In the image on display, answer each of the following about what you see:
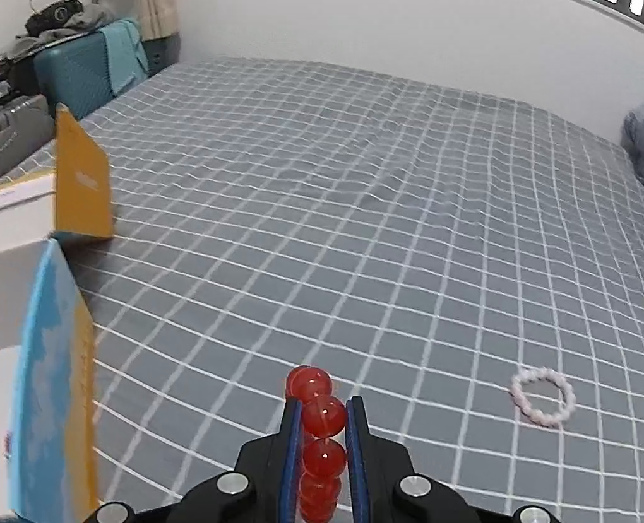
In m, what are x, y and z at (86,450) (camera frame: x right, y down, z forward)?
(-0.185, 0.139, 0.234)

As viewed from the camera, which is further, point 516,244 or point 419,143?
point 419,143

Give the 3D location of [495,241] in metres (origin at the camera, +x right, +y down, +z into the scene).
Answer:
(0.250, -0.035, 0.526)

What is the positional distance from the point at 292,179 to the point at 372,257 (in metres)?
0.224

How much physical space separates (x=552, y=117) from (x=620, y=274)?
569 millimetres

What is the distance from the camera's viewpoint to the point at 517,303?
1.380ft

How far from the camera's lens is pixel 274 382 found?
0.316 m

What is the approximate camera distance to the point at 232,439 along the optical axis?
0.883ft

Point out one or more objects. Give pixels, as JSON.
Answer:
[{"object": "pink bead bracelet", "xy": [543, 396]}, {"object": "red bead bracelet", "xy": [318, 440]}]

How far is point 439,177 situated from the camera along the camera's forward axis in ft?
2.161

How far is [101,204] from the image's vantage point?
0.427 m

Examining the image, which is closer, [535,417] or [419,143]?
[535,417]

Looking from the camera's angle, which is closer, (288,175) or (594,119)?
(288,175)

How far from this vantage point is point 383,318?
1.267 ft

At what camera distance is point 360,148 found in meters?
0.727

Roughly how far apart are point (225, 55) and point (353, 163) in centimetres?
77.2

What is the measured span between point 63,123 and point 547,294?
57.1 centimetres

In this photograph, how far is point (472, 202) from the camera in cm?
60.3
